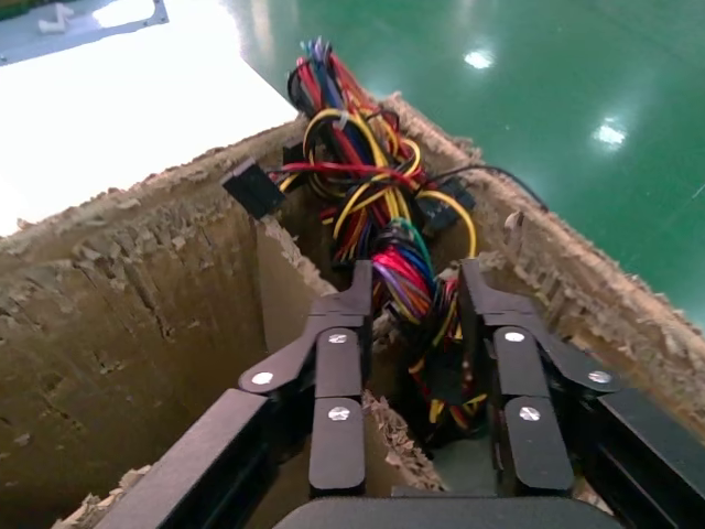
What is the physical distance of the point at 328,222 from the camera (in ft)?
0.742

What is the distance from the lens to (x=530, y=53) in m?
2.007

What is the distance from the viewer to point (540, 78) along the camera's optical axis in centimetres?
189.9

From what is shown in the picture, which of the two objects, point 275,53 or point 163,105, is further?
point 275,53

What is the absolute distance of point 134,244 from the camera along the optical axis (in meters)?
0.209

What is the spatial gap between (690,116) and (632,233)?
28.07 inches

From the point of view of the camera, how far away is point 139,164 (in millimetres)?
629

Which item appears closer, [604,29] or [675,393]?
[675,393]

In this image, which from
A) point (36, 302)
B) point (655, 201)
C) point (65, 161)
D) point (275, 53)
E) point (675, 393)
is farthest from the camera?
point (275, 53)

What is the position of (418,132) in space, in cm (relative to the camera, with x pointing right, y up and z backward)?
(3.2, 6.3, -23.0)

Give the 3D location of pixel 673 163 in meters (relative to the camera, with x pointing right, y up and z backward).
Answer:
(1.121, 0.352, -1.594)

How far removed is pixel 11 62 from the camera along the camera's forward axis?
1240 mm

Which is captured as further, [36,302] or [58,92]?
[58,92]

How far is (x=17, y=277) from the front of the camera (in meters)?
0.189

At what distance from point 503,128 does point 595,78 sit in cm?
54.1

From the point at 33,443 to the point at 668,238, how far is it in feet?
5.323

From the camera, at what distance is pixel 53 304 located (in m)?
0.203

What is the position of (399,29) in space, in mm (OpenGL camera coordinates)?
(210, 1040, -2117)

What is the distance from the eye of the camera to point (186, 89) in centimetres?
72.4

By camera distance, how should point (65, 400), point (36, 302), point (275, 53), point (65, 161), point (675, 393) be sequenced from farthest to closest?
point (275, 53) > point (65, 161) > point (65, 400) > point (36, 302) > point (675, 393)

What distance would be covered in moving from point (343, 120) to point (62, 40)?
56.48 inches

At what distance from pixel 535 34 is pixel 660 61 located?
537mm

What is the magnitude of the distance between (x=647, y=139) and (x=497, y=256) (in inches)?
72.06
